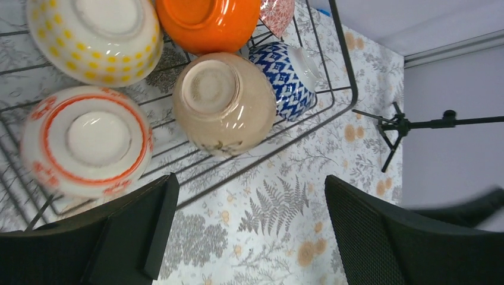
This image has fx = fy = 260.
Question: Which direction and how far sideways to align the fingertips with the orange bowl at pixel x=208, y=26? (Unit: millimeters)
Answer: left: 41 millimeters

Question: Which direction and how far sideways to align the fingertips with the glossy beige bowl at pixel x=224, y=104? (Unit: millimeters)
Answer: left: 24 millimeters

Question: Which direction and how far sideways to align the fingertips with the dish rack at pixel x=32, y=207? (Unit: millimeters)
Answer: left: 215 millimeters

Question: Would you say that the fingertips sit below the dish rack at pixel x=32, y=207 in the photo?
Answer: no

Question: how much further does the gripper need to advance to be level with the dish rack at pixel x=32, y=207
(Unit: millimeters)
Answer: 31 millimeters

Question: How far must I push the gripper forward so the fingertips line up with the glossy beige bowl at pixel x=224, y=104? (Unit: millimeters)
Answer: 100 millimeters

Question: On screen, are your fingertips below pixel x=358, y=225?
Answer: no

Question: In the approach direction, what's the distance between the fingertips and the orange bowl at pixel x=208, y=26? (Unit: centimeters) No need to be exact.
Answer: 16 centimeters

